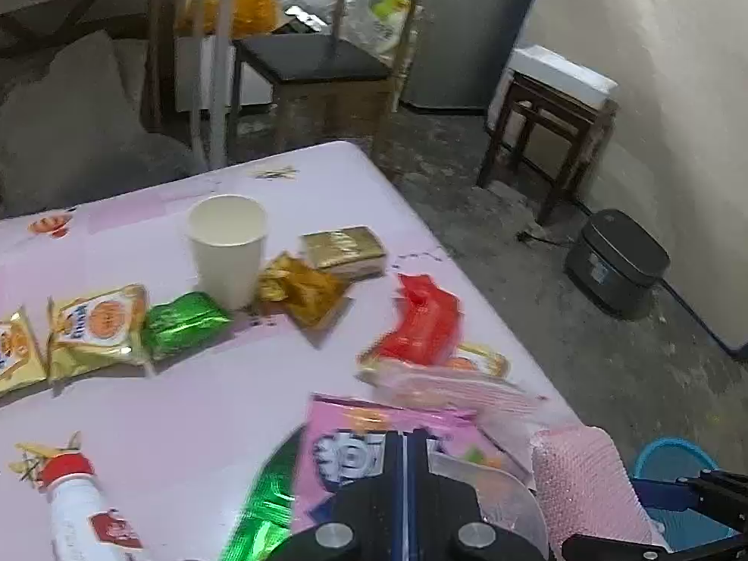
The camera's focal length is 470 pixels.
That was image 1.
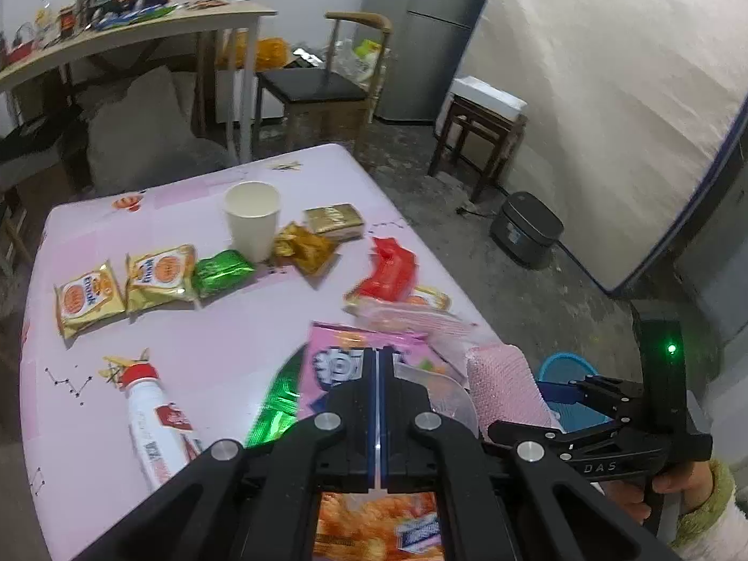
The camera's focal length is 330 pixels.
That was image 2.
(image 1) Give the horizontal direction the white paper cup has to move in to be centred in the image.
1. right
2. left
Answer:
1. right
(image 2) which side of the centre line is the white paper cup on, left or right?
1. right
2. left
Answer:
2. left
